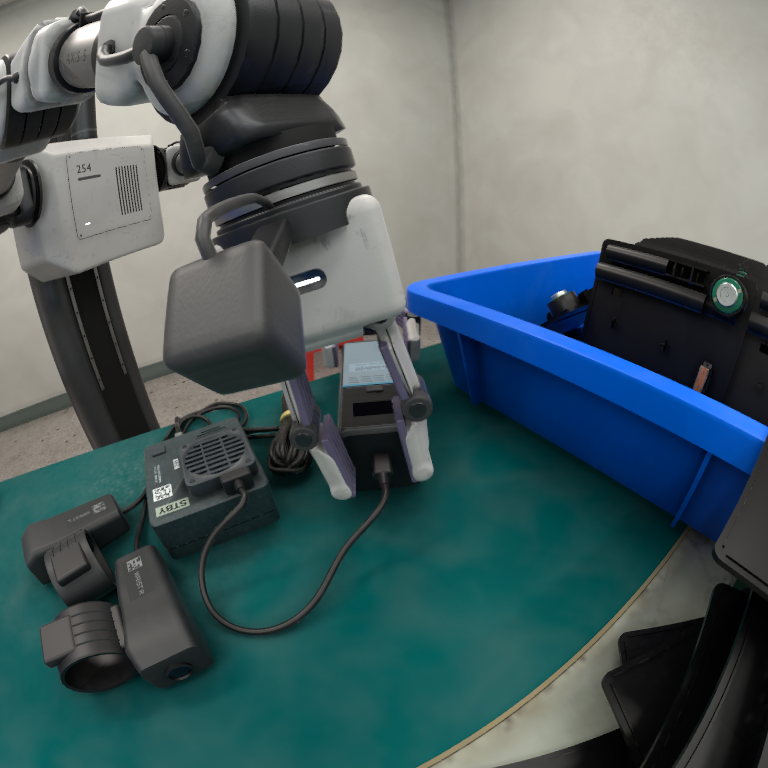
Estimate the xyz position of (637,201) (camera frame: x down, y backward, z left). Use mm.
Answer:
(-939, -1536, -1305)

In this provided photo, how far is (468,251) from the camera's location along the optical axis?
2854mm

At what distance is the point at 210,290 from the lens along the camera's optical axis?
0.220 ft

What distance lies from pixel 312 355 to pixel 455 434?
1.652 meters

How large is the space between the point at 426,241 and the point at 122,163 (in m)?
2.424

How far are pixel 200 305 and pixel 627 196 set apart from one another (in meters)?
2.218

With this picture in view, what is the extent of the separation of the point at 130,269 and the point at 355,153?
1576mm

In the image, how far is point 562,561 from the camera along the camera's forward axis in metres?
0.185

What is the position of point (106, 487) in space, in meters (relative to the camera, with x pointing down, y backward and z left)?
(0.084, -0.251, 0.226)

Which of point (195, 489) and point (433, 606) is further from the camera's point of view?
point (195, 489)

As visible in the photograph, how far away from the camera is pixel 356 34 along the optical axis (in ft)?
5.918

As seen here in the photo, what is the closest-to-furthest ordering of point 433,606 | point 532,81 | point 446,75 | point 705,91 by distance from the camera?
point 433,606, point 705,91, point 532,81, point 446,75

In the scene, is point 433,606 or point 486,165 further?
point 486,165

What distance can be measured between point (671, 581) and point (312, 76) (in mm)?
305

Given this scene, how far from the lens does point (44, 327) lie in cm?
66.5

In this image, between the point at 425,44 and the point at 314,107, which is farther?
the point at 425,44

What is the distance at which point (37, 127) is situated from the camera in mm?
190

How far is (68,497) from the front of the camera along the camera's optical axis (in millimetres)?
237

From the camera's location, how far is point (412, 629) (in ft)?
0.526

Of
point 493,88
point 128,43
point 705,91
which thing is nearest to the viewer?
point 128,43

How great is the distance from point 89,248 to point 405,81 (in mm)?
2522

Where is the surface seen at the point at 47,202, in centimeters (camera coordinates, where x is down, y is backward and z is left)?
(-32.0, -44.3, 59.3)

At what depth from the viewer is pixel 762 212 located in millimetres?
969
